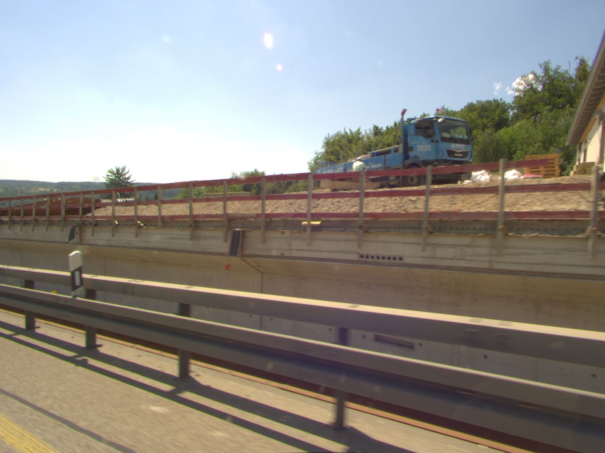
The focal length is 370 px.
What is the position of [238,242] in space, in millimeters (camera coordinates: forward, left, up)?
(11777, 1984, -488)

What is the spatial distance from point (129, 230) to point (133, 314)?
4.29 m

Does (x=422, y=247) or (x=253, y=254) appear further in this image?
(x=253, y=254)

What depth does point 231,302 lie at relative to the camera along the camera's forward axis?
13.9 m

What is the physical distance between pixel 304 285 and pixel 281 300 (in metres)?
1.08

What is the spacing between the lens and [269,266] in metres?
12.0

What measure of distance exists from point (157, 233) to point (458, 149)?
12.2m

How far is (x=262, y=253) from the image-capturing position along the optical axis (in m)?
11.5

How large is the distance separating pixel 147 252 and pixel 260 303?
550 cm

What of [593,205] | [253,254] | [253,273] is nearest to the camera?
[593,205]

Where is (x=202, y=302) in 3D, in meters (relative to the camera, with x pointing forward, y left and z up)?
(14.74, 3.88, -2.86)

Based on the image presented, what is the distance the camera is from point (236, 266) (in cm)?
1307

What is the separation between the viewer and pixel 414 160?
15178 millimetres

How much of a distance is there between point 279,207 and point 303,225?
11.0ft

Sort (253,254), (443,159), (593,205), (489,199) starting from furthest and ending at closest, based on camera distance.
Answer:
(443,159) → (253,254) → (489,199) → (593,205)

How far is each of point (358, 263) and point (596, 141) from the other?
1301cm

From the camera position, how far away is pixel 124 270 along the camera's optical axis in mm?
17913

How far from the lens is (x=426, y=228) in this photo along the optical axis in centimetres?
844

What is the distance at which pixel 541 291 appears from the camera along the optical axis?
308 inches

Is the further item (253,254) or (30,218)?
(30,218)

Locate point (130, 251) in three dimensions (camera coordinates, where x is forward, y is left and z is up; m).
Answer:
(16.14, 7.25, -1.03)

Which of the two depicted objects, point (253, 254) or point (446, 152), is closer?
point (253, 254)

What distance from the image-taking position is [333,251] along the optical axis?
10.1 m
